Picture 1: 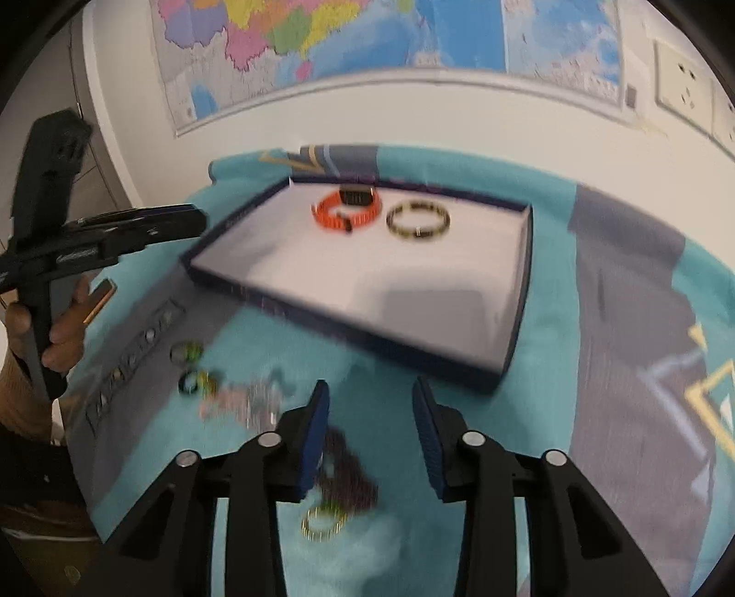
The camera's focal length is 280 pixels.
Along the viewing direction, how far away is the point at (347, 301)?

20.7 cm.

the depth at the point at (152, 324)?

22.5 cm.

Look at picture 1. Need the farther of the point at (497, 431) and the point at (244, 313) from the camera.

The point at (244, 313).

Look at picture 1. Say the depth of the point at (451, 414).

9.1 cm.

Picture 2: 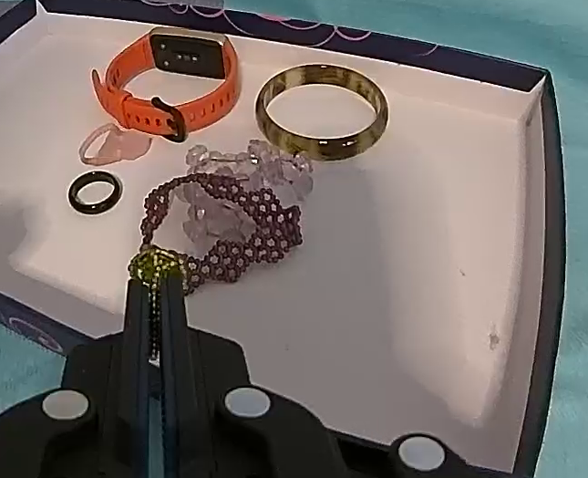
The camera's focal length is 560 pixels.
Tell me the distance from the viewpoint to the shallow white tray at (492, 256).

21.1 cm.

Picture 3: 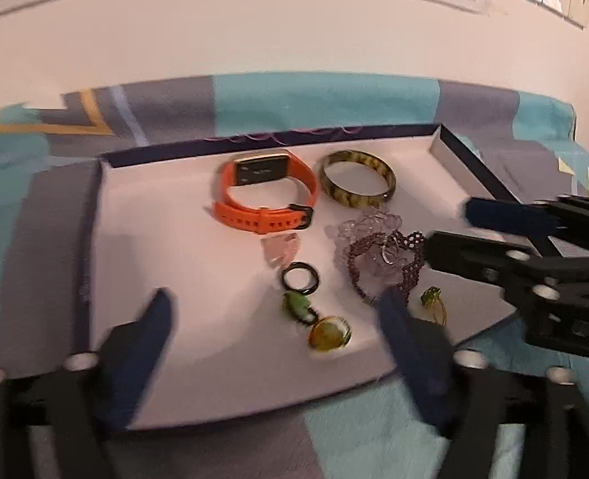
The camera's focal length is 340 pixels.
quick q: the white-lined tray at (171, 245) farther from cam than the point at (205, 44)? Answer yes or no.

No.

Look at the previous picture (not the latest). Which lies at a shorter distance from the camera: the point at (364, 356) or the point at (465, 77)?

The point at (364, 356).

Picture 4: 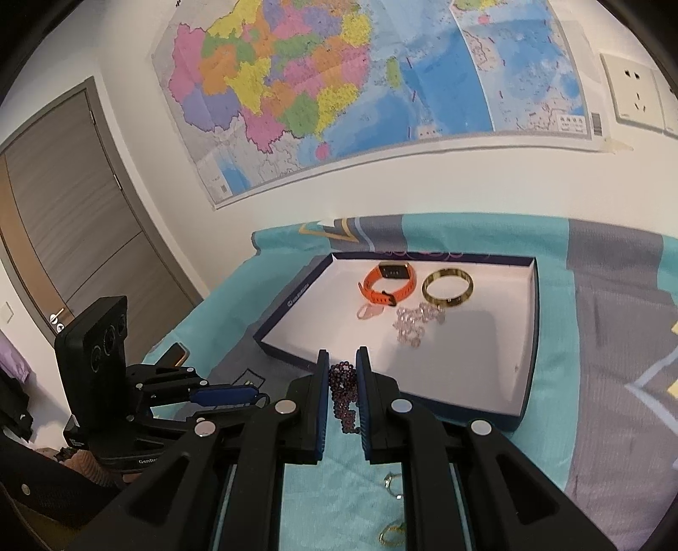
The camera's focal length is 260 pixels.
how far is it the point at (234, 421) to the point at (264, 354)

26.4 cm.

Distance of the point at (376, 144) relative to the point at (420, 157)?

7.0 cm.

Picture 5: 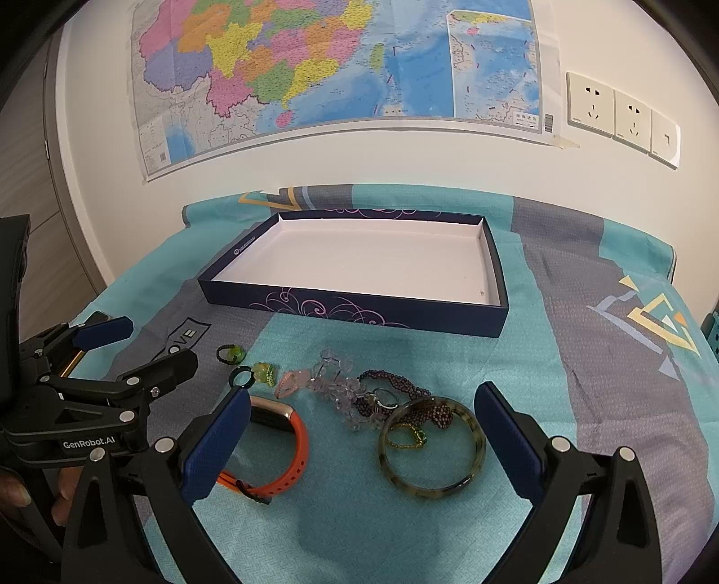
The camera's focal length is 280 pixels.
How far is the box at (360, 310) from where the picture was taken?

22.0 cm.

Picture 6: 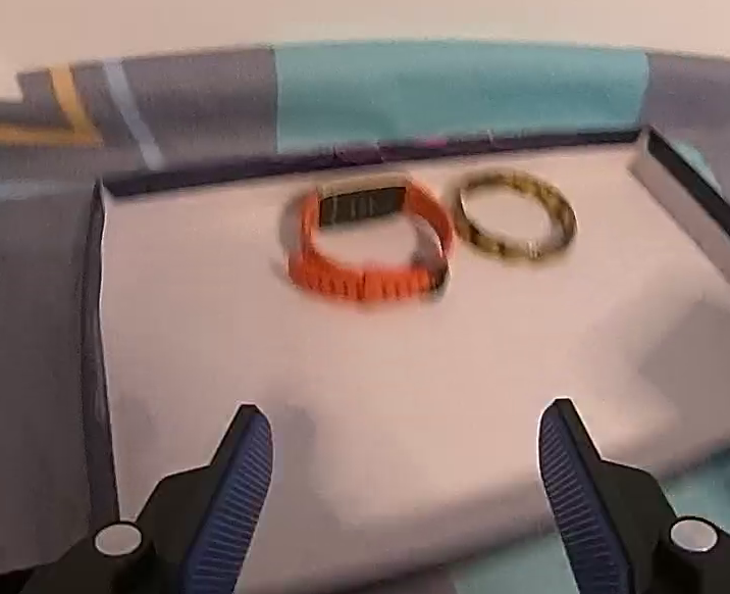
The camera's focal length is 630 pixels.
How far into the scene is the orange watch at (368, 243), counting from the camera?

27.9 cm.

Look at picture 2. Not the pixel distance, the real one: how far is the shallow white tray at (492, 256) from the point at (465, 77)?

9.2 cm.

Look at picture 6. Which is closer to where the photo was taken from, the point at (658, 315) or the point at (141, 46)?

The point at (658, 315).

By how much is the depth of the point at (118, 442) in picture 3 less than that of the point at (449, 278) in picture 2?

8.0 cm.

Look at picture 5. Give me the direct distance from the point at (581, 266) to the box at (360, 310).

28.9 cm.

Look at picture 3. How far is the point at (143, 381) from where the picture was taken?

7.8 cm.

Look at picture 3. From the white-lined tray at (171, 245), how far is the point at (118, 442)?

12.2 cm.

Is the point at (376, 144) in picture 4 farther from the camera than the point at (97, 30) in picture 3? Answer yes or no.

Yes.

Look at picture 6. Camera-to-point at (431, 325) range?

24.8 cm.

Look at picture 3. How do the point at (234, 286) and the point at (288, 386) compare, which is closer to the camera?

The point at (288, 386).

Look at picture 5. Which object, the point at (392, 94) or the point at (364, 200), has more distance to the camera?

The point at (364, 200).

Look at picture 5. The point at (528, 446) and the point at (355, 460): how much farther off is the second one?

7.7 cm.

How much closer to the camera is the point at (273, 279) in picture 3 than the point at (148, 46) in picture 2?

7.2 cm.

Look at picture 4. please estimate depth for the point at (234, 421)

7.2 cm.

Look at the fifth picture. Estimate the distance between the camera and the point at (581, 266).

26.5 cm.

